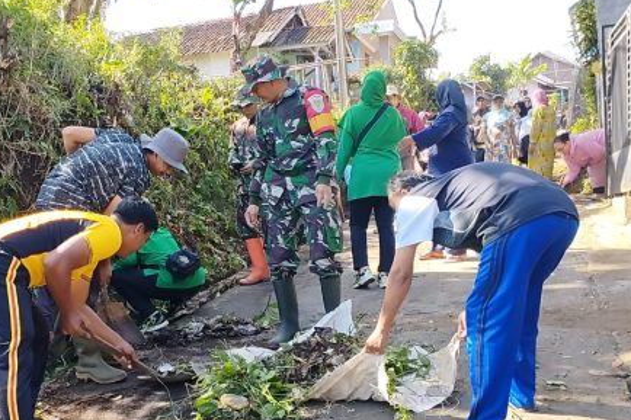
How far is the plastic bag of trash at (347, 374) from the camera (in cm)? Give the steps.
Edge pixels: (313, 400), (381, 354)
Physical size: about 40.8 cm
Apparent size = sqrt((381 - 313)^2 + (400 - 354)^2) = 82 px
Focal length: about 790 px
Depth = focal length * physical size / apparent size = 790 * 40.8 / 82 = 393.1 cm
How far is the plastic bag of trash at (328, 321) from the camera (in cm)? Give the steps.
Edge pixels: (290, 342), (356, 332)
Physical size: about 39.7 cm
Apparent size = sqrt((356 - 290)^2 + (342 - 332)^2) = 67 px
Depth = focal length * physical size / apparent size = 790 * 39.7 / 67 = 468.1 cm
